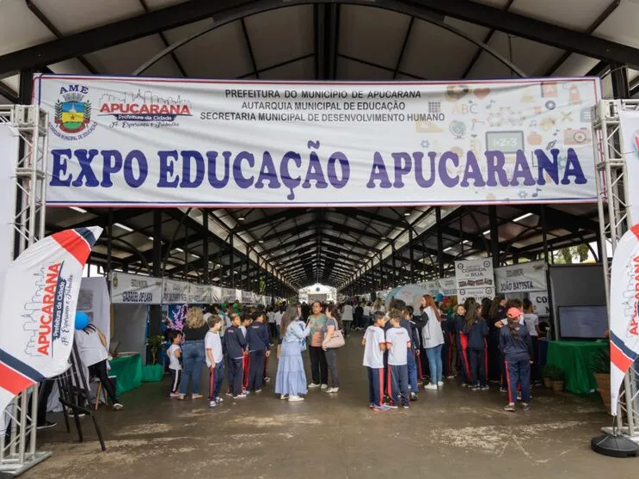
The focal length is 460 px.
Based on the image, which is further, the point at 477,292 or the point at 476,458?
the point at 477,292

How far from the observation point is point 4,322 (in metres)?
4.25

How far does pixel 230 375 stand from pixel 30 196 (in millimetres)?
4377

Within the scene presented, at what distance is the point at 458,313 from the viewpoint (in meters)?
8.07

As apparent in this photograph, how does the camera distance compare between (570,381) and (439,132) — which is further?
(570,381)

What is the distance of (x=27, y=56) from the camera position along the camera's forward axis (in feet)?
18.8

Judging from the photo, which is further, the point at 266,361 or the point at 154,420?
the point at 266,361

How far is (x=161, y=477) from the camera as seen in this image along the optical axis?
415 centimetres

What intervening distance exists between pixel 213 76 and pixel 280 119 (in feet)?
11.7

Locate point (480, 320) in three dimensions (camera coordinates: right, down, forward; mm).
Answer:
(2707, 1359, 7602)

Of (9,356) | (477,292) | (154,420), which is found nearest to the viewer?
(9,356)

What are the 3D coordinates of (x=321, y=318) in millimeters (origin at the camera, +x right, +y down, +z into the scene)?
(33, 1407, 8120)

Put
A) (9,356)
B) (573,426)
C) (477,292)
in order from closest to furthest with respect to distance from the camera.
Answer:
(9,356), (573,426), (477,292)

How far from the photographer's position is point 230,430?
5659mm

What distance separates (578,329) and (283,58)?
293 inches

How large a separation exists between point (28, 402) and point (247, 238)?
20777mm

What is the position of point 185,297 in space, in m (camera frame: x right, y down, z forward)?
(-3.55, 1.55, 12.22)

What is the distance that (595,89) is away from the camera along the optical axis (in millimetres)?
5526

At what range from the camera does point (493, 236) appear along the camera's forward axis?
1201 centimetres

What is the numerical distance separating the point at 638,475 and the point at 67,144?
21.6 ft

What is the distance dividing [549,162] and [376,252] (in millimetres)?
27698

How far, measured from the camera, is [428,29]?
7075 millimetres

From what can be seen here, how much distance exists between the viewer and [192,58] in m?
7.57
